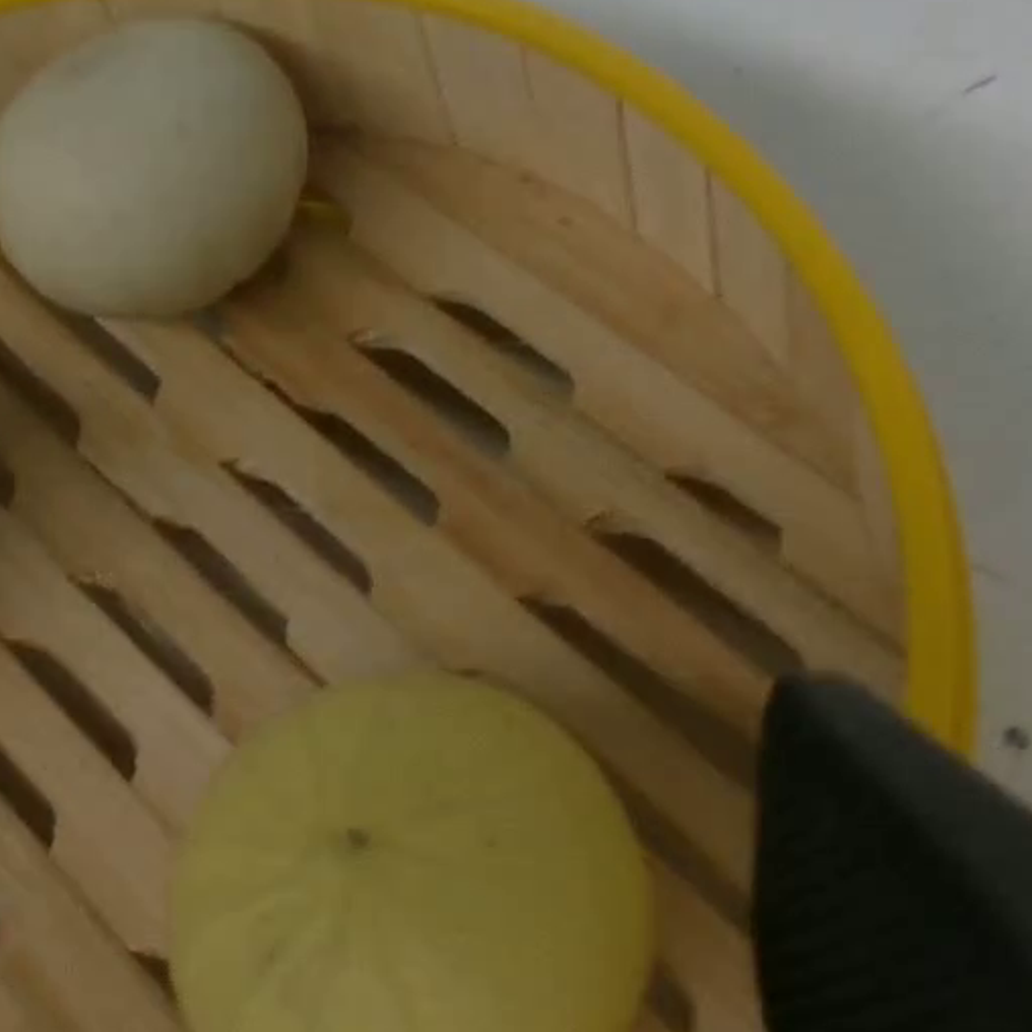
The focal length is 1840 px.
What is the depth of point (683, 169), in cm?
26.5
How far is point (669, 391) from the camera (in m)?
0.276
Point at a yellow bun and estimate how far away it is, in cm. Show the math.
Pixel: (409, 860)
Edges: (175, 856), (649, 856)
Size in the image = 649 − 175 = 474 px
True size ≈ 5.5 cm
Distance = focal length × true size ÷ size in the image = 1840 × 5.5 ÷ 474 = 21.4 cm
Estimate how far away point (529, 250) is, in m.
0.296
